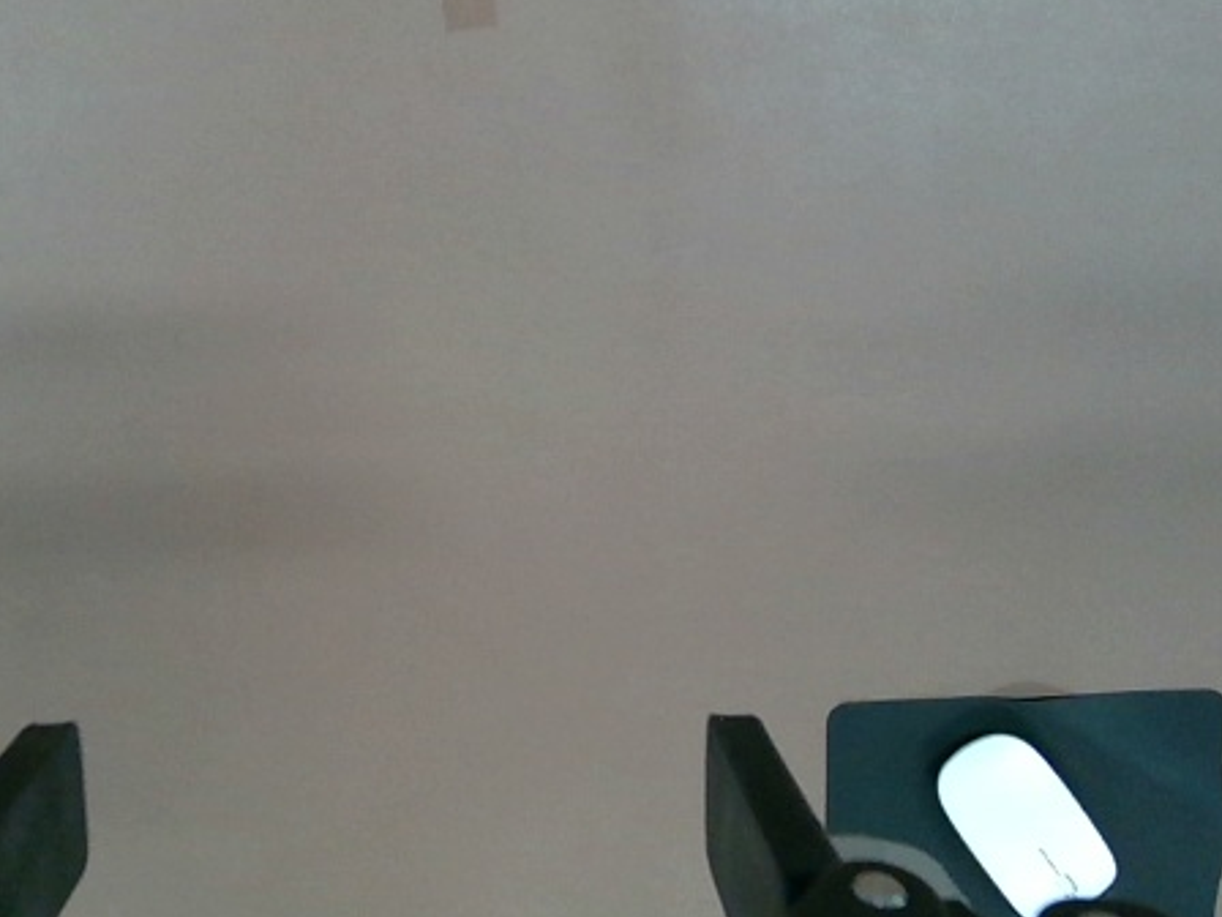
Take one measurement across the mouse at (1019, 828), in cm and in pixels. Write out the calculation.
Physical size ≈ 5.8 cm
Opposite edges: (977, 860), (1069, 792)
Apparent size = √((1069 - 977)² + (860 - 792)²) = 114 px
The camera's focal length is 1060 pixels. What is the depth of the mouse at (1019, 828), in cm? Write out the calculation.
Depth = focal length × physical size / apparent size = 1060 × 5.8 / 114 = 53.9 cm
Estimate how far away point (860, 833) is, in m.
0.55
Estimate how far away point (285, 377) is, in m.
0.51
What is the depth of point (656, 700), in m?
0.54
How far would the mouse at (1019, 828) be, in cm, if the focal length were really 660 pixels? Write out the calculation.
Depth = focal length × physical size / apparent size = 660 × 5.8 / 114 = 33.6 cm
